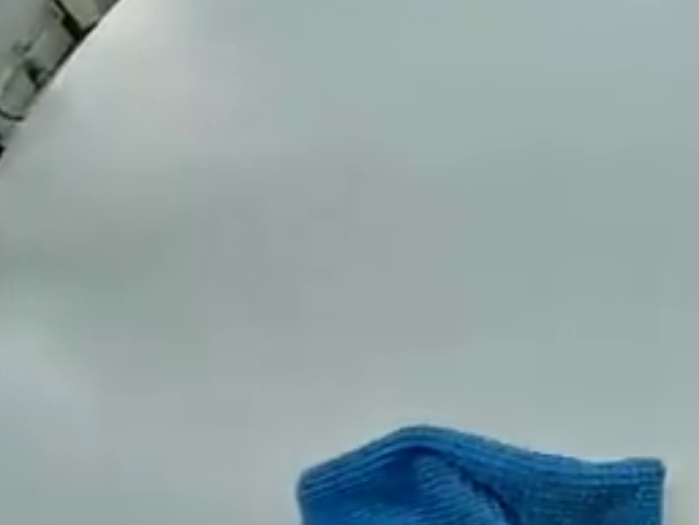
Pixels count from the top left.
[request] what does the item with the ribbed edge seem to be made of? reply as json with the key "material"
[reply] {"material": "fabric"}
[request] Depth of the worktop at (607, 170) from the viewer?
[reply] 176 mm
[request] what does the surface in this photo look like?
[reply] it's a plain, smooth, pale grey or white surface with a soft sheen.
[request] farther from camera: the cleaning cloth at (485, 501) or the surface at (199, 368)?
[reply] the surface at (199, 368)
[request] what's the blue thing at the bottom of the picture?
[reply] a piece of ribbed, knitted-looking fabric
